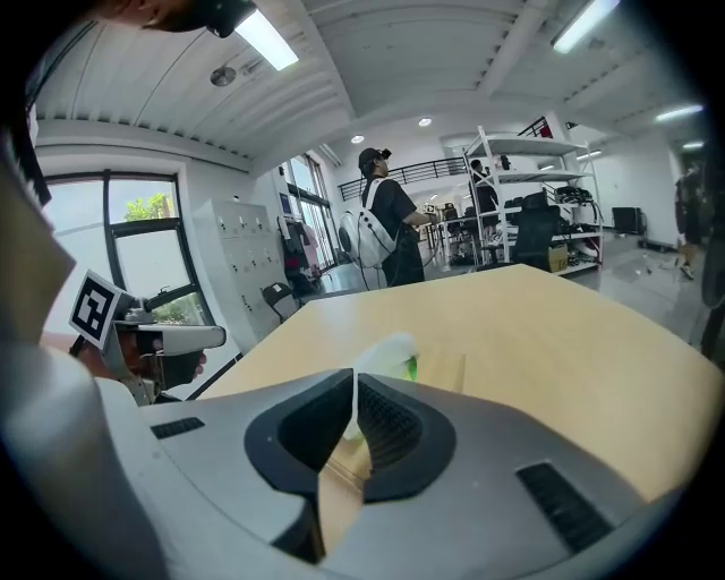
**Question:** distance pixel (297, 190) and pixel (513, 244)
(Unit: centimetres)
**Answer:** 454.0 centimetres

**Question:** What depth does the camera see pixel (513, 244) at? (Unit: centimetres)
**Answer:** 145.5 centimetres

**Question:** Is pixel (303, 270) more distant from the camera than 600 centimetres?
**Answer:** no

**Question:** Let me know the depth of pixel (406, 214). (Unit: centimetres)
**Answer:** 100.6 centimetres

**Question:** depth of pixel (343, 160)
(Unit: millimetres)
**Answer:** 5523 millimetres

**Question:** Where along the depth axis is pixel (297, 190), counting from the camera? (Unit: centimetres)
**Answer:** 390.2 centimetres

